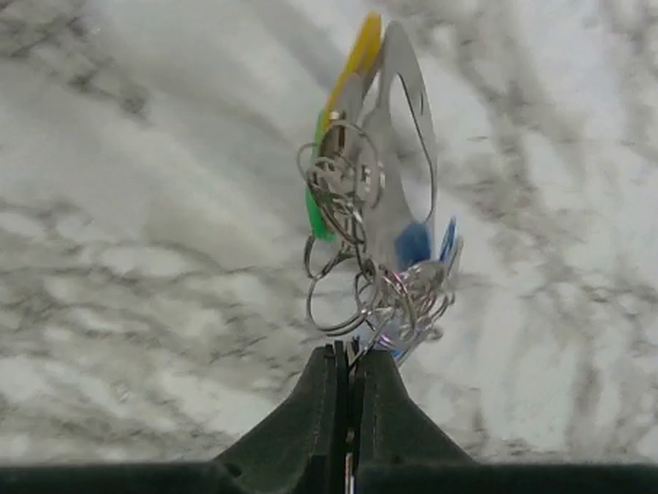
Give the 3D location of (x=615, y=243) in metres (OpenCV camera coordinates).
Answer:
(0.189, -0.003, 0.360)

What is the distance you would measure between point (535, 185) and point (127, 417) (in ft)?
0.796

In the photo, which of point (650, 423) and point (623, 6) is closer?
point (623, 6)

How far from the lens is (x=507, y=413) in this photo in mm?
371

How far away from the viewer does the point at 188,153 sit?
23.7 cm

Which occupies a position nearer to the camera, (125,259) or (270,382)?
(125,259)

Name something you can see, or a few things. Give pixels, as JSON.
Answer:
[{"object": "keyring", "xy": [405, 122]}]

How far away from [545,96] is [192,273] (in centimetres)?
20.2

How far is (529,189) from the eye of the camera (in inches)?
12.41

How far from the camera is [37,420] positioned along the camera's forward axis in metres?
0.246

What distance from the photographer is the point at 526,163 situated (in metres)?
0.308

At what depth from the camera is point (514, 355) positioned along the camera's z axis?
35.5 cm

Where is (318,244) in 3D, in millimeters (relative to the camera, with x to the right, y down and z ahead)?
(-4, -1, 273)

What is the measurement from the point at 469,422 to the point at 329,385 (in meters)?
0.278

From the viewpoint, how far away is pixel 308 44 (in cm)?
24.2

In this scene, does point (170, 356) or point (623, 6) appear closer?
point (170, 356)

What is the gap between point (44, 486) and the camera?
0.109 feet

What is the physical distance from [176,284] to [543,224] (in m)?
0.209
